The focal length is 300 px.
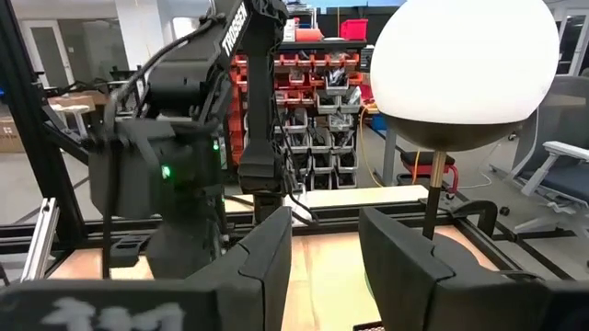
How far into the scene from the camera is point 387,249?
0.079 metres

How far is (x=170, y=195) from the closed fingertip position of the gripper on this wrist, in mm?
176

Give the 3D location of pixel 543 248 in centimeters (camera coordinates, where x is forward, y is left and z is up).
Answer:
(177.2, -149.7, -49.5)

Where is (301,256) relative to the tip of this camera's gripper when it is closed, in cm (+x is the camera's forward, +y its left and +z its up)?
(39.9, 0.1, -13.4)

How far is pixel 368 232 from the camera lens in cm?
9.3

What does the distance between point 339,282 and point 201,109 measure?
12.77 inches

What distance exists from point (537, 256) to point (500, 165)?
1515mm

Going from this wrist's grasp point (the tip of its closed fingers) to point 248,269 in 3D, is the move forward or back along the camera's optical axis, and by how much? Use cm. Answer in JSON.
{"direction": "back", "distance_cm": 4.8}

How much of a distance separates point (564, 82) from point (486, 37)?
2.241 meters

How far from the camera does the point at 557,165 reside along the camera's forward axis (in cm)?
177.2

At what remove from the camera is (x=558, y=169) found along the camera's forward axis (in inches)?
69.87

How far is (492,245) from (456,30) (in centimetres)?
37.1

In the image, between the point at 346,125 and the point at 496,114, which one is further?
the point at 346,125

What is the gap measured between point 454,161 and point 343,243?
7.156 ft

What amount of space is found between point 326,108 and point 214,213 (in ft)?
6.007

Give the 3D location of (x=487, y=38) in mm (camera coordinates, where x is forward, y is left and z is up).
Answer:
(285, -186, 125)

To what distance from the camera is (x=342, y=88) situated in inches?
79.53

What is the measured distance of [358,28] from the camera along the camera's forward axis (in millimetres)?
1953

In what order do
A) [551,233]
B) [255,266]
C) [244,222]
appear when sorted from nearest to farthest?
[255,266]
[244,222]
[551,233]

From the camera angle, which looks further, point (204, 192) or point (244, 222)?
point (244, 222)

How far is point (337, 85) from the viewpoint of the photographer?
79.51 inches

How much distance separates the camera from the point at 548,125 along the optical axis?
1801mm

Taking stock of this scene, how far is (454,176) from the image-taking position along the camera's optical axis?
7.628 ft

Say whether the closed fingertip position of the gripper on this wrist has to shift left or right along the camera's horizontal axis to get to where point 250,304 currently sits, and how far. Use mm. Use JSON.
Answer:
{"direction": "left", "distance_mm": 18}

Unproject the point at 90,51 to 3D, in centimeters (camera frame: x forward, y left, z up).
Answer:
(464.7, 324.4, 183.4)

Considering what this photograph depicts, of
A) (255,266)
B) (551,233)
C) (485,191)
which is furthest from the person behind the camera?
(485,191)

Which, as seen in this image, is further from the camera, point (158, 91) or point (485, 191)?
point (485, 191)
